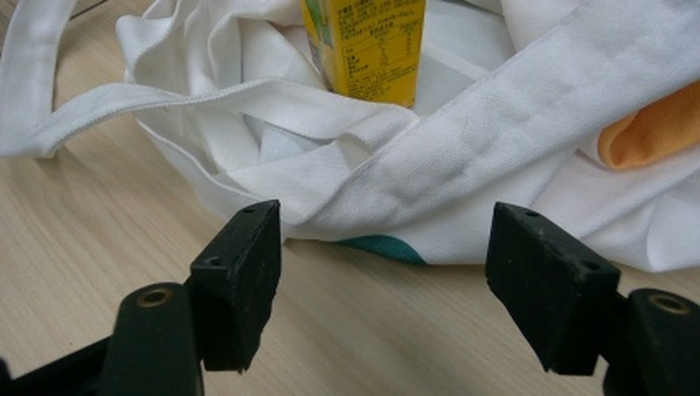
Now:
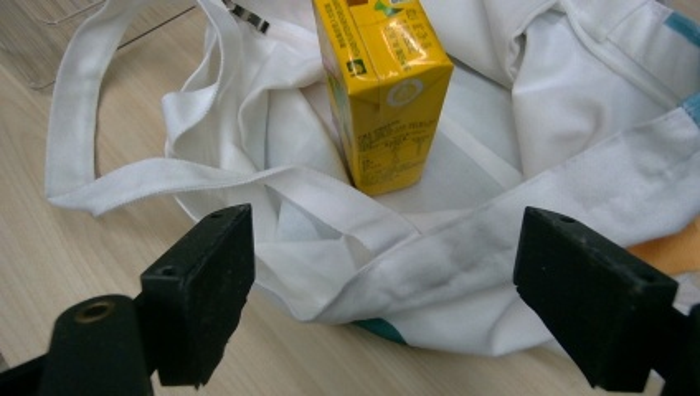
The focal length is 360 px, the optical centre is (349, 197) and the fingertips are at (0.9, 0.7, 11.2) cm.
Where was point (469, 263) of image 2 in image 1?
[484, 143]
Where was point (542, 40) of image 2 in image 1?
out of view
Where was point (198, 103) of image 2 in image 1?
[159, 27]
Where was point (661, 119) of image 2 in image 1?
out of view
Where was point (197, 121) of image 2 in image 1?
[159, 41]
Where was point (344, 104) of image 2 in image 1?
out of view
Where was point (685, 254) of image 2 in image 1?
out of view
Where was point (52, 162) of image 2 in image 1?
[1, 123]
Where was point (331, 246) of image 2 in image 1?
[321, 152]
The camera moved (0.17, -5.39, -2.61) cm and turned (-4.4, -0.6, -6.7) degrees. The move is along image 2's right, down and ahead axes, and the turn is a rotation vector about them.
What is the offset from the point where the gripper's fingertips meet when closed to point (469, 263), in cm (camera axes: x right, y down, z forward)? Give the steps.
In image 1: (484, 143)
Lens distortion: small
Without the rotation = (484, 143) rotated by (4.4, 0.6, 6.7) degrees = (497, 131)
Disparity in y = 131 - 263 = -132 px
Pixels from centre = 131 - 197 = -66 px
Depth = (focal length * move down - pixels from centre * move ahead) / disparity = (360 * (-5.39) - (-66) * (-2.61)) / (-132) = (-1940.4 - 172.26) / (-132) = -2112.66 / (-132) = 16.0 cm
Right of the camera = (x - centre x) * depth / focal length = (469 - 349) * 16.0 / 360 = 5.3 cm
Down from the camera = (y - centre y) * depth / focal length = (263 - 197) * 16.0 / 360 = 2.9 cm
From the fingertips = (right, down, depth) - fingertips = (5.3, 2.9, 16.0) - (0.9, 0.7, 11.2) = (4.4, 2.2, 4.8) cm
Would closing now pinch that exact spot? no
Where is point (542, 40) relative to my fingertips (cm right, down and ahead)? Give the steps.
In image 1: out of view, so can't triangulate
Estimated depth ≈ 21.4 cm
Right of the camera ≈ 11.6 cm
Down from the camera ≈ -9.5 cm
From the fingertips = (right, down, depth) - fingertips = (11.6, -9.5, 21.4) - (0.9, 0.7, 11.2) = (10.7, -10.2, 10.2) cm
Would closing now pinch that exact spot? no
